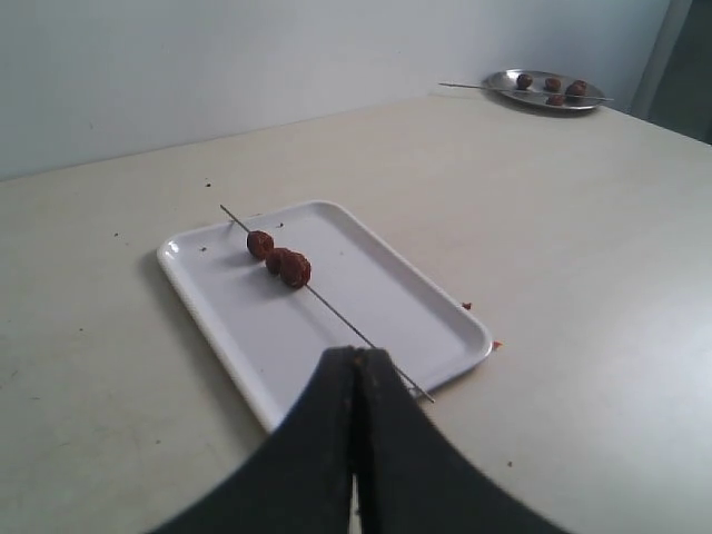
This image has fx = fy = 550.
I want to know how far point (314, 197) is from the camera.
Answer: It's about 613 mm away.
what's the real distance point (288, 381) to point (231, 171)
Answer: About 332 mm apart.
Does the camera see point (557, 461) at a greater distance than point (526, 48)?
Answer: no
Tell me the distance from the viewpoint to point (462, 274).
Answer: 514 mm.
Seen from the camera, which is farther off, point (283, 474) or point (288, 381)?
Answer: That would be point (288, 381).
Let me know the depth of point (231, 171).
Answer: Approximately 648 mm.
